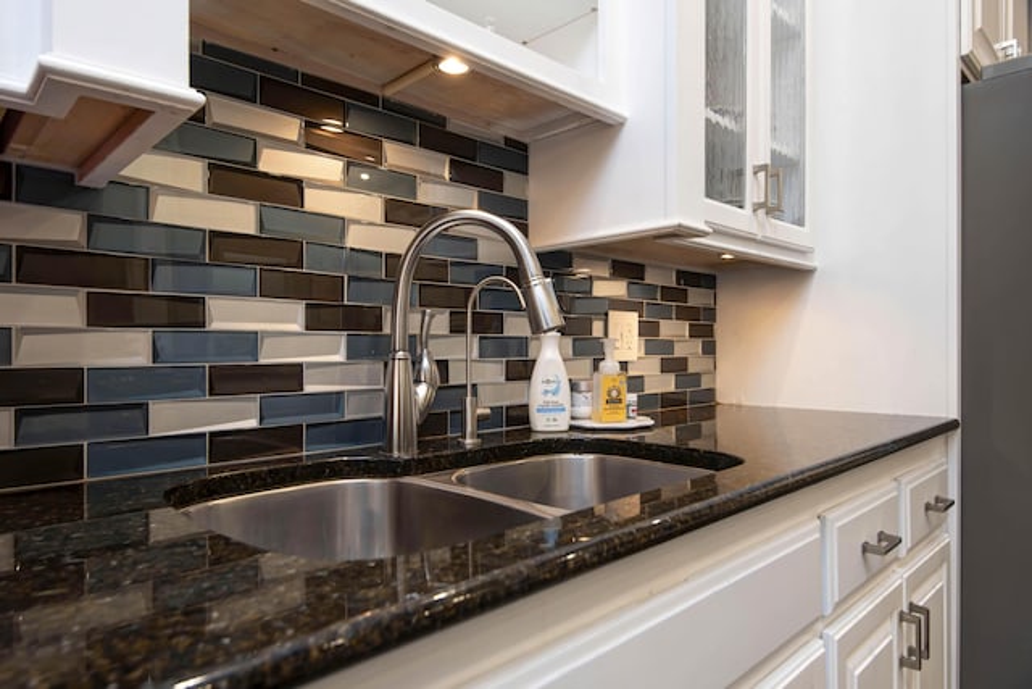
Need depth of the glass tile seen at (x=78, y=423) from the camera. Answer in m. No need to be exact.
0.93

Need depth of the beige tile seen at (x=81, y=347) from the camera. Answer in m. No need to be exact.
0.93

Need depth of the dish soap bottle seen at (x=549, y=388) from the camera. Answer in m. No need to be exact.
1.35

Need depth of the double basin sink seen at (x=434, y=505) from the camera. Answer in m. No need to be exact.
1.03

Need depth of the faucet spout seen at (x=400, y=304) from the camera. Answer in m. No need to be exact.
1.12

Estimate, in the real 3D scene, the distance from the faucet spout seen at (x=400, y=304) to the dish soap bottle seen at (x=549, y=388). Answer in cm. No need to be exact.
35

